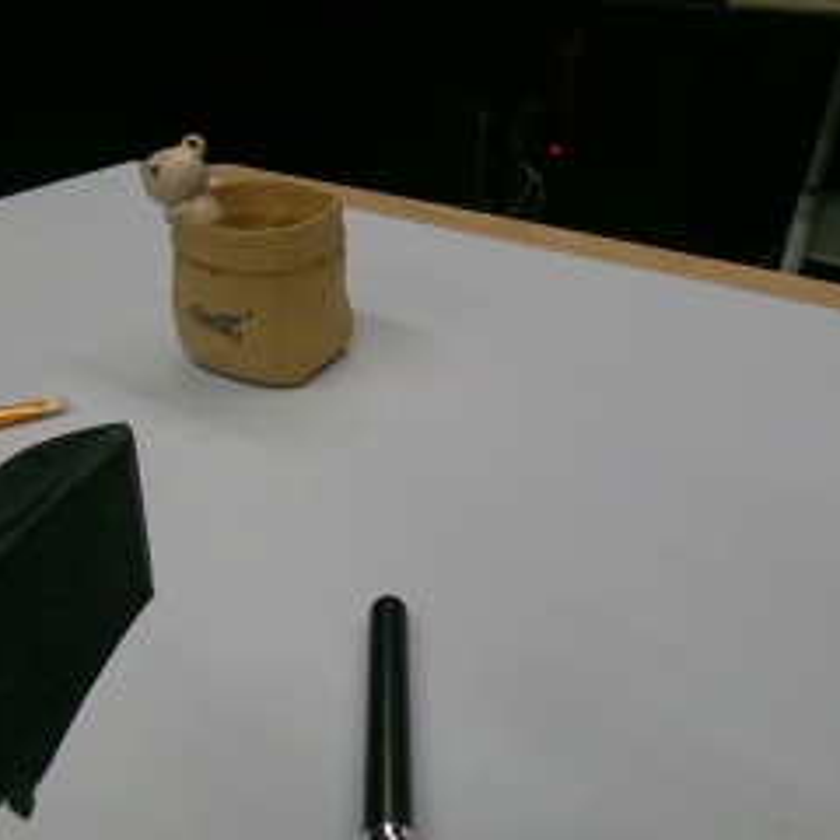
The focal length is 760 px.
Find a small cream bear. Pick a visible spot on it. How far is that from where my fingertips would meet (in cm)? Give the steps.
Where the fingertips would meet: pixel (506, 463), depth ≈ 11.2 cm
Small cream bear: pixel (176, 173), depth ≈ 31.7 cm
Forward = object depth − fingertip depth = 31.7 − 11.2 = 20.5 cm
Right of the fingertips ≈ -12.1 cm
Down from the fingertips ≈ -10.9 cm
Straight-line distance = √(forward² + right² + down²) = √(20.5² + (-12.1)² + (-10.9)²) = 26.2 cm
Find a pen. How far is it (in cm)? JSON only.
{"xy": [8, 414], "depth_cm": 32.5}
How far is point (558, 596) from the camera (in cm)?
24.6
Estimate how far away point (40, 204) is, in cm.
57.9
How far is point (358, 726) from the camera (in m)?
0.206
